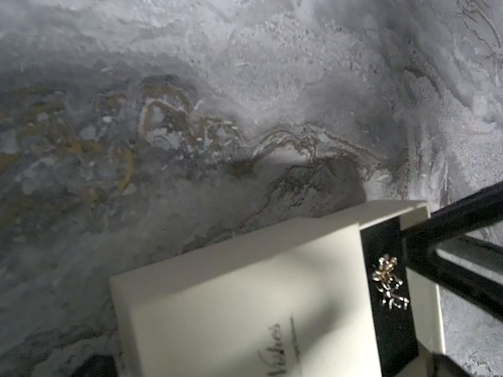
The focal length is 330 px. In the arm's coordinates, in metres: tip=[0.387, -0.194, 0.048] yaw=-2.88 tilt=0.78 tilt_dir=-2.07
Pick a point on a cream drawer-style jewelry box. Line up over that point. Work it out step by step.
Cream drawer-style jewelry box: at (276, 361)
Going straight down, the gripper lands at: (272, 375)
Gap right in the image ≈ 0.001 m
Gap up in the image ≈ 0.004 m
Image right, in the arm's axes = (cos(yaw), sin(yaw)) = (cos(-2.88), sin(-2.88)) = (-0.966, -0.259)
Image up, in the arm's axes = (-sin(yaw), cos(yaw)) = (0.259, -0.966)
Move = gap right × image right + gap up × image up = 0.001 × (-0.966, -0.259) + 0.004 × (0.259, -0.966) = (0.000, -0.004) m
Target = tip + move = (0.387, -0.194) + (0.000, -0.004) = (0.387, -0.198) m
Length of the move = √(0.000² + (-0.004)²) = 0.004 m
Lined up before the move (within 0.02 m)? 0.004 < 0.02, so yes
